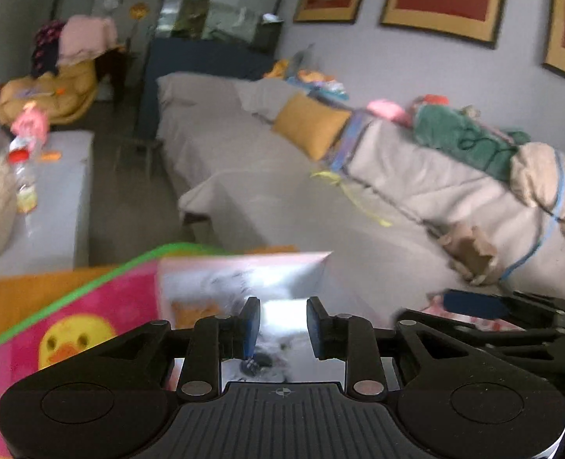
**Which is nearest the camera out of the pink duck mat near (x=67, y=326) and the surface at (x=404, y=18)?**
the pink duck mat near (x=67, y=326)

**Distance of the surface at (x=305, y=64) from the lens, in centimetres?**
about 171.1 centimetres

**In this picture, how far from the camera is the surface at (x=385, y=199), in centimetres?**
about 103.0 centimetres

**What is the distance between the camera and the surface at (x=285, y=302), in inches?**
about 11.9 inches

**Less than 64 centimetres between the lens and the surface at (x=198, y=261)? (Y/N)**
Y

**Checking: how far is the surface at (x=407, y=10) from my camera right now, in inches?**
about 43.0 inches

